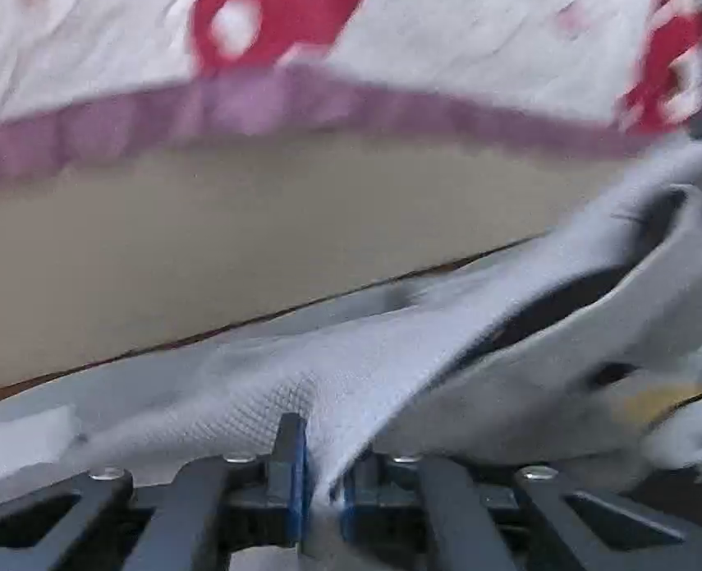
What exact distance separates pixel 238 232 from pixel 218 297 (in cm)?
6.3

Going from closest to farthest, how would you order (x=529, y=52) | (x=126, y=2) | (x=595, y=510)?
(x=595, y=510) → (x=126, y=2) → (x=529, y=52)

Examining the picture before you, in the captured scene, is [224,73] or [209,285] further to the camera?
[209,285]

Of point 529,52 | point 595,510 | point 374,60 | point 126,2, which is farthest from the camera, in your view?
point 529,52

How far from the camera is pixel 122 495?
3.61 inches

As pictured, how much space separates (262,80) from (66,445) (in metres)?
0.307

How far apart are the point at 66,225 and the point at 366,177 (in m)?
0.273

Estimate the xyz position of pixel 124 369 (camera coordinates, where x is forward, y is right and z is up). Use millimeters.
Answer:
(461, -180, -66)

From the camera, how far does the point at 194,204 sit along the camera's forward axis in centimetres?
48.8

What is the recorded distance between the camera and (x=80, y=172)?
16.67 inches

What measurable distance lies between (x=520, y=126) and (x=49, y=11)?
1.562 ft

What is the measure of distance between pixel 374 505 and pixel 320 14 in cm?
43.3

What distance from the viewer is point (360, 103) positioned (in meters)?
0.507

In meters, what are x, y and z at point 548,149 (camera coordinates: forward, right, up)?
(0.676, 0.231, 0.160)

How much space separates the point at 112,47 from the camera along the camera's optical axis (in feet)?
1.270

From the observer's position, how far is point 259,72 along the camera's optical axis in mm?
450

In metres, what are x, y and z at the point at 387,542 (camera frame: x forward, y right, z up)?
(0.104, 0.007, -0.046)

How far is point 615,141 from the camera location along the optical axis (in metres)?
0.736

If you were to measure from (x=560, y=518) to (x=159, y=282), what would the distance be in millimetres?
464

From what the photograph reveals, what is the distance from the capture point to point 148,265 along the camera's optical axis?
1.613 ft

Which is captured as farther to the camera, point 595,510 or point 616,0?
point 616,0

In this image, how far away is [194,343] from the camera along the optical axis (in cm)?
52.9
